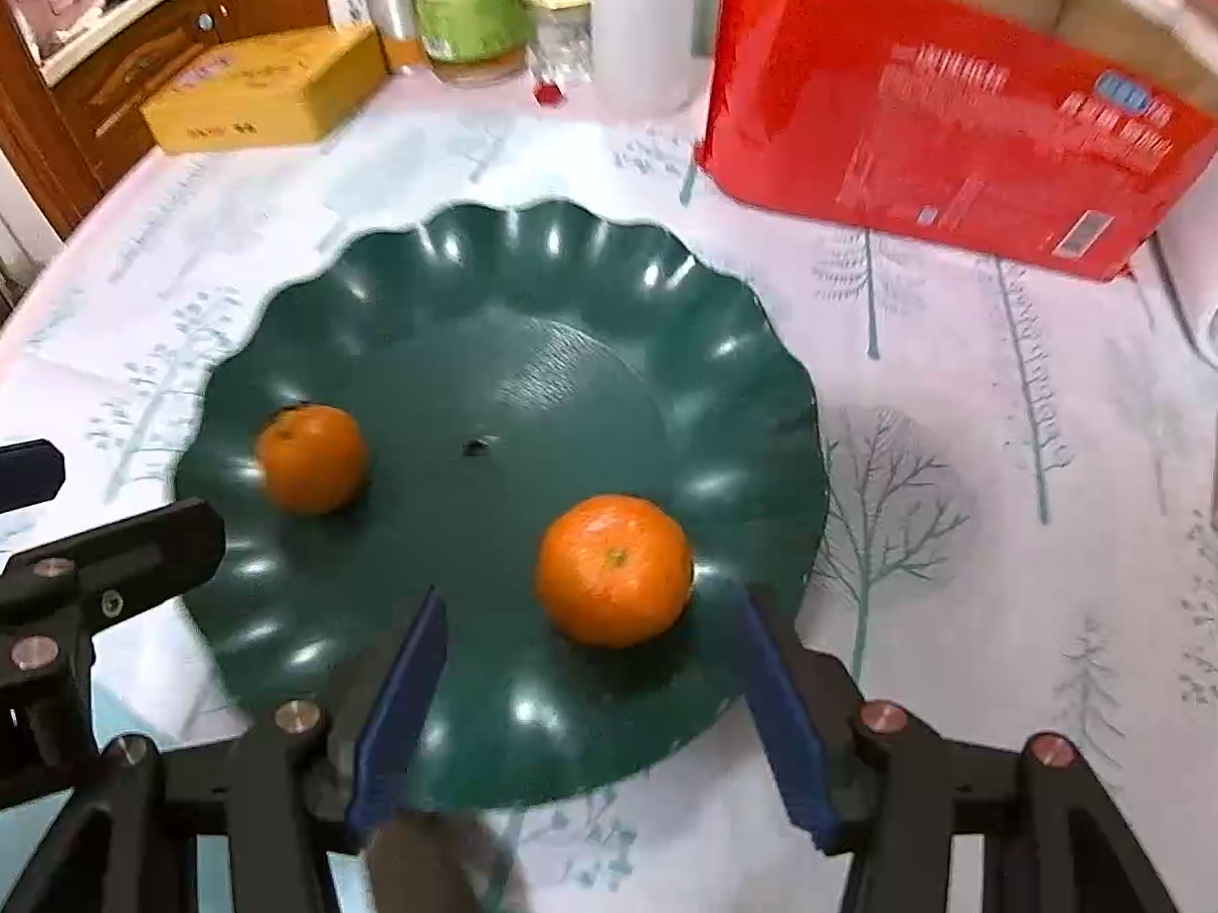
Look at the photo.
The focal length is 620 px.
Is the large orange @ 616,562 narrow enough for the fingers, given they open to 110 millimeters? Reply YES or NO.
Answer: YES.
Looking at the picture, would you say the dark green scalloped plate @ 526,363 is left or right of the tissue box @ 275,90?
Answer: Right.
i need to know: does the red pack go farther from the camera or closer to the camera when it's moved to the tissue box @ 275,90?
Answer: Farther.
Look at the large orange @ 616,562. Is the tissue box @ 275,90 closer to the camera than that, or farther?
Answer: Farther.
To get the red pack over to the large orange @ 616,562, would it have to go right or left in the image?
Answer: Left.
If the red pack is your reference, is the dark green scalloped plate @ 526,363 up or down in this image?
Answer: Down.
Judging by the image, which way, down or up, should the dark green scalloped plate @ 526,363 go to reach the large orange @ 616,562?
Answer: Down.
